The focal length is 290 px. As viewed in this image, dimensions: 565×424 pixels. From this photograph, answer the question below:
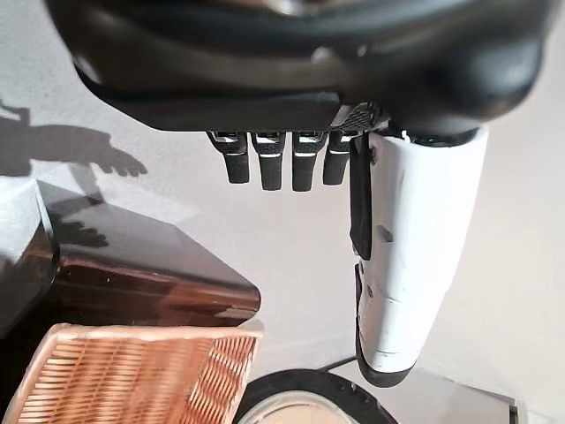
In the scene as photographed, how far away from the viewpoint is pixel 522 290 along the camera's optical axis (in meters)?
1.312

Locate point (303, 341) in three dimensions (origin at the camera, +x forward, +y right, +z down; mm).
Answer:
(1191, 58, 554)

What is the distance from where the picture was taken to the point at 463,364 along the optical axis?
1.442m

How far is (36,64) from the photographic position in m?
0.504

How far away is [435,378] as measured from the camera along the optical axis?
1.445 meters

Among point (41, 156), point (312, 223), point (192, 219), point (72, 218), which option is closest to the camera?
point (72, 218)

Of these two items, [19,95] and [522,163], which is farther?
[522,163]

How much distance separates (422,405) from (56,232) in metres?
1.506

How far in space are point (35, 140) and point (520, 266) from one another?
1780mm

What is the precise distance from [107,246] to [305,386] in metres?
0.478

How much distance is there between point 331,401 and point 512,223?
4.278 feet

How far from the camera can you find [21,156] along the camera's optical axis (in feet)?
1.650

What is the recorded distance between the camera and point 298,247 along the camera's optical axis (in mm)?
1109

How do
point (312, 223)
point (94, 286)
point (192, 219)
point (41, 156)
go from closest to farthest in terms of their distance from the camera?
point (94, 286)
point (41, 156)
point (192, 219)
point (312, 223)

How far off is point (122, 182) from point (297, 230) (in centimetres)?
63.1

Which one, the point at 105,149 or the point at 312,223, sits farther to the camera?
the point at 312,223

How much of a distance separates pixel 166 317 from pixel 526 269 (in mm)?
1577

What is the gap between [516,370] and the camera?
4.327 ft

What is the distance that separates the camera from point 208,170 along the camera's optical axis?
784mm

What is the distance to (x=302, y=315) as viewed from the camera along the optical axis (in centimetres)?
116.9

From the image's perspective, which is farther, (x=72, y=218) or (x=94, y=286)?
(x=72, y=218)

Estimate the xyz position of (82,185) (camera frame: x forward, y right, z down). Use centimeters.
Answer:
(57.6, -41.9, -4.7)

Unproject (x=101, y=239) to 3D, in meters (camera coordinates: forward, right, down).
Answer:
(0.351, -0.231, 0.038)
